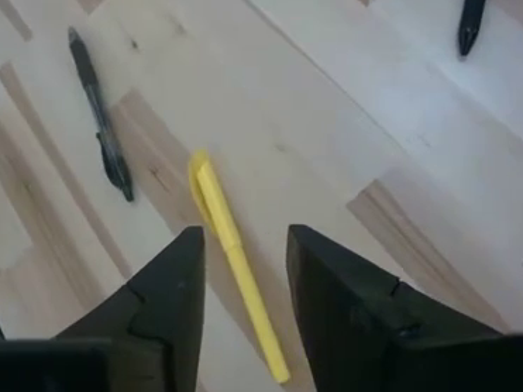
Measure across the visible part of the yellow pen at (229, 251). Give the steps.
Actual size ≈ 13.6 cm
Opposite edges: (193, 156), (280, 382)
Apparent size = √((280 - 193)² + (382 - 156)²) = 242 px
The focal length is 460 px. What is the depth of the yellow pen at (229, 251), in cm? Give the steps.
Depth = focal length · actual size / apparent size = 460 · 13.6 / 242 = 25.9 cm
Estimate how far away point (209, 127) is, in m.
0.290
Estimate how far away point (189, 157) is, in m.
0.291
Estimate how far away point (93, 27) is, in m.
0.340
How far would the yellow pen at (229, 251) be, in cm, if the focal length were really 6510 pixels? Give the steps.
Depth = focal length · actual size / apparent size = 6510 · 13.6 / 242 = 365.9 cm
